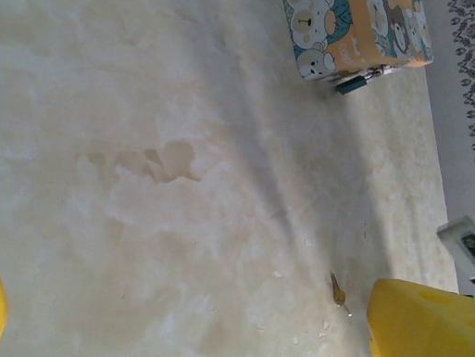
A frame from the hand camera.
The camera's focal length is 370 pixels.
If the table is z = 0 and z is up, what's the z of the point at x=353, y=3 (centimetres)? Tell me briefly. The point at x=353, y=3 is 6.2 centimeters above the table.
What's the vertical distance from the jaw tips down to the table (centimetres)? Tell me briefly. The tool tip's height over the table is 10.1 centimeters.
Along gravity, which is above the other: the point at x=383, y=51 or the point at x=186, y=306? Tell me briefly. The one that's higher is the point at x=383, y=51.
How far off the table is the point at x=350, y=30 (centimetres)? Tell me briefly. Relative to the table, the height of the point at x=350, y=30 is 5.5 centimeters.
